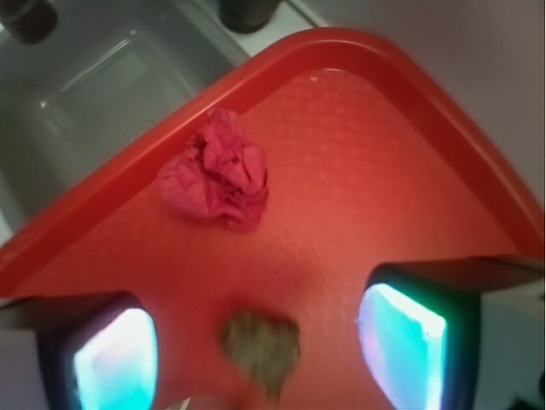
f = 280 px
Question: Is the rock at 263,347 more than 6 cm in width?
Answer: no

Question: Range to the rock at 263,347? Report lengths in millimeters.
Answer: 107

